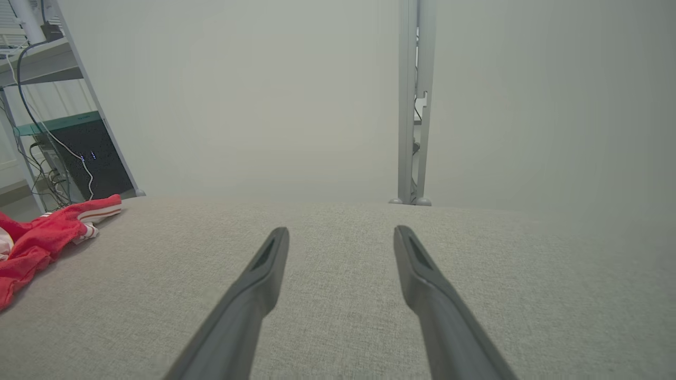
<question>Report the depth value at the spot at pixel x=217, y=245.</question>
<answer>Approx. 318 mm.</answer>
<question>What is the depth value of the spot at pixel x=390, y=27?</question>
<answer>Approx. 526 mm.</answer>
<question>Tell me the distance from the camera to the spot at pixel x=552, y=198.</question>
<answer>Approx. 572 mm.</answer>
